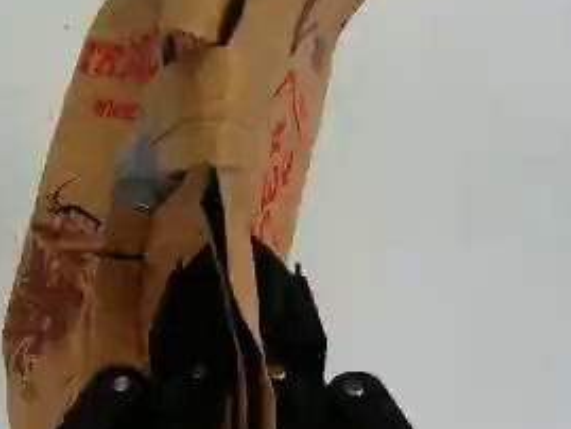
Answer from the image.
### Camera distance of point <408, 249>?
approximately 105.5 cm

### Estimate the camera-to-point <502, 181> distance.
approximately 119.9 cm

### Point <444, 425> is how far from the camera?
approximately 98.9 cm

